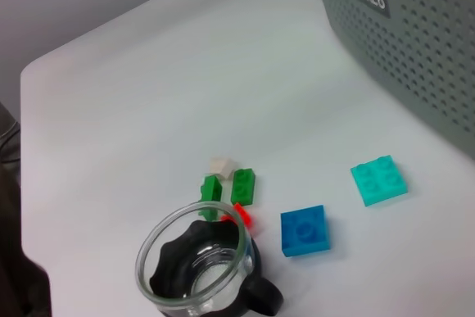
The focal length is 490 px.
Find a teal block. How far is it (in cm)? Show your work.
Location: (379, 179)
Endpoints: (358, 187), (400, 172)
Apparent size = √((400 - 358)² + (187 - 172)²) = 45 px
Real size ≈ 3.2 cm
Distance = focal length × real size / apparent size = 490 × 3.2 / 45 = 34.8 cm
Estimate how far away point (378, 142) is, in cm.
40.2
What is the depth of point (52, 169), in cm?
52.6
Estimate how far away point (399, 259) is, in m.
0.321
